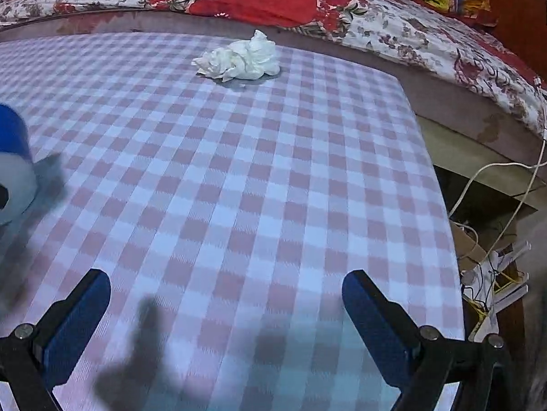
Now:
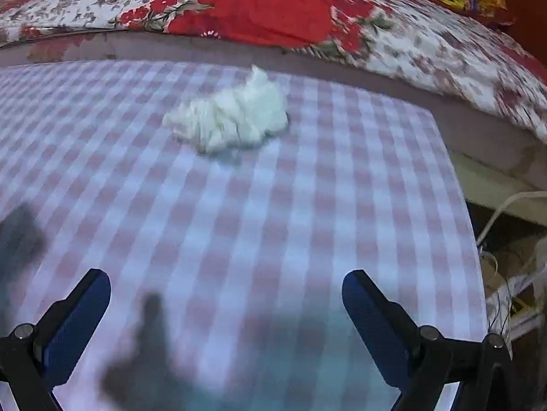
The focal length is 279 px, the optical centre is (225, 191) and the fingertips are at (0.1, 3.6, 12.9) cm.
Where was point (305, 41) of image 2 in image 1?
[296, 23]
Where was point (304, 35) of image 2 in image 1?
[296, 18]
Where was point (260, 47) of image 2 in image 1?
[260, 26]
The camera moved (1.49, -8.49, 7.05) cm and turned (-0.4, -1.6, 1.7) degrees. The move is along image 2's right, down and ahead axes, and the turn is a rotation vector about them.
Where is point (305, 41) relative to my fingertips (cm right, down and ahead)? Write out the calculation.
Match in image 1: (296, 23)
Lens distortion: too large to triangulate
Estimated depth ≈ 27.3 cm
Right of the camera ≈ 9.0 cm
Down from the camera ≈ -16.9 cm
Offset = (right, down, depth) - fingertips = (9.0, -16.9, 27.3) - (0.1, 3.6, 12.9) = (8.9, -20.5, 14.4) cm
Between the fingers? no
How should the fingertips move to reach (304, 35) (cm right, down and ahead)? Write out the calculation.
Match in image 1: (296, 18)
Lens distortion: too large to triangulate
Estimated depth ≈ 26.8 cm
Right of the camera ≈ 8.9 cm
Down from the camera ≈ -17.5 cm
Offset = (right, down, depth) - fingertips = (8.9, -17.5, 26.8) - (0.1, 3.6, 12.9) = (8.8, -21.1, 13.9) cm
Between the fingers? no
